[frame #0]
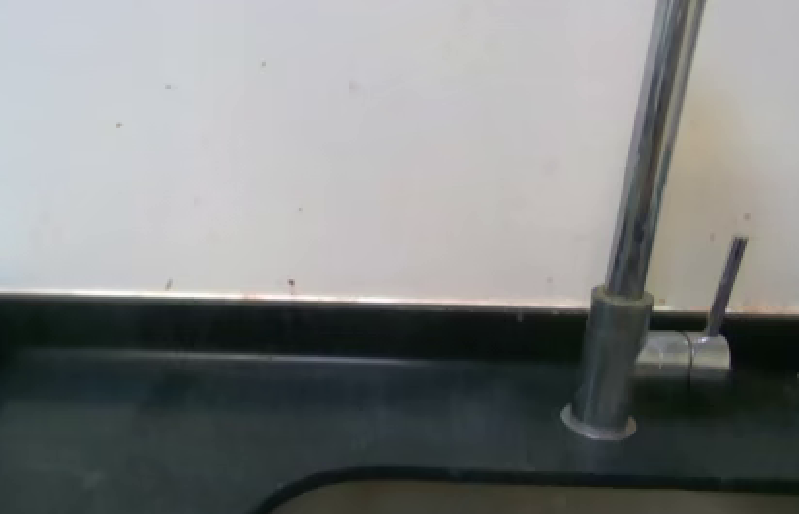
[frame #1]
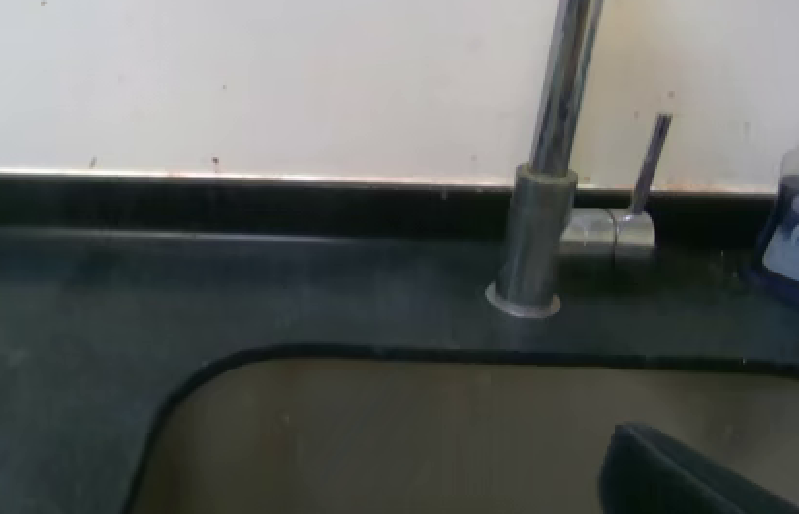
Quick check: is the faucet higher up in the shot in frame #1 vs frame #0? Yes
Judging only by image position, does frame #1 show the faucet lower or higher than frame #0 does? Higher
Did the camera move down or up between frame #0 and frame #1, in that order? Down
